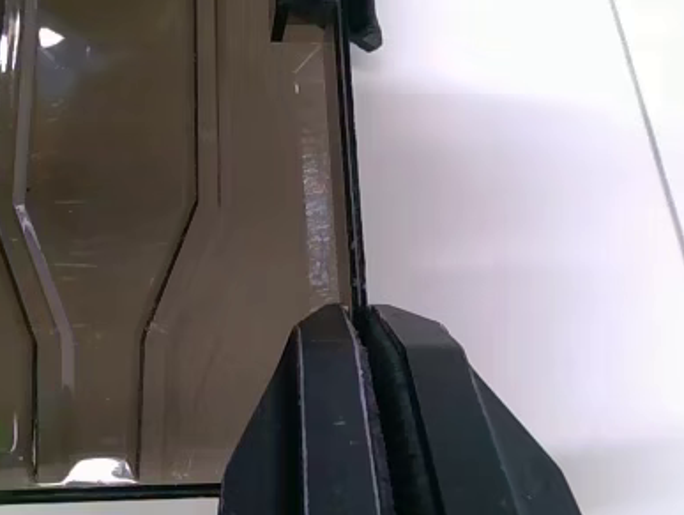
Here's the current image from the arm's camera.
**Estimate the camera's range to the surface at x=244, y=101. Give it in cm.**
Roughly 13.1 cm from the viewpoint.

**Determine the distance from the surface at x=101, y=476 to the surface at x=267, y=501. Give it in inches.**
It comes to 2.3 in.

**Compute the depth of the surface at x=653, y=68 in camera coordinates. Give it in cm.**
About 21.3 cm from the camera.

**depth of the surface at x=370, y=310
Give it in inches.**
The depth is 3.5 in.

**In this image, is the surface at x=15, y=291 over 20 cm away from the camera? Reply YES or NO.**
NO

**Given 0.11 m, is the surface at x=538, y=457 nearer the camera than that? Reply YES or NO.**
YES

